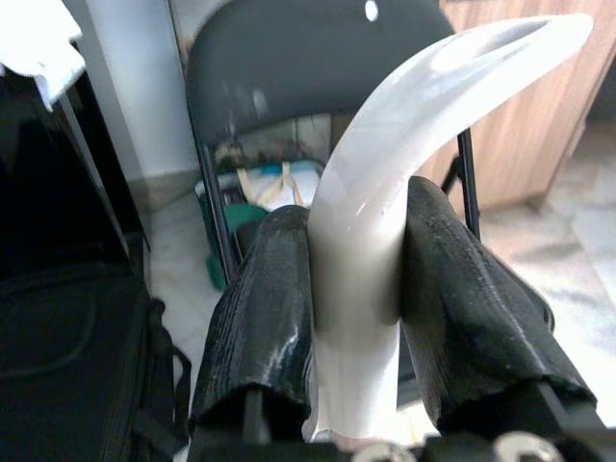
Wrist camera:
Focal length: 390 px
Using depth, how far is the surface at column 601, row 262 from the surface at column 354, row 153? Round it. approximately 1.36 metres
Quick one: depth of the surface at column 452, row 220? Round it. approximately 0.07 metres
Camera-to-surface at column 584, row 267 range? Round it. approximately 1.12 metres
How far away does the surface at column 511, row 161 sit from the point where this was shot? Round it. approximately 1.11 metres
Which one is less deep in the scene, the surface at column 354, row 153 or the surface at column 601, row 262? the surface at column 354, row 153
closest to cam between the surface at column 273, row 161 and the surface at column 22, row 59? the surface at column 22, row 59
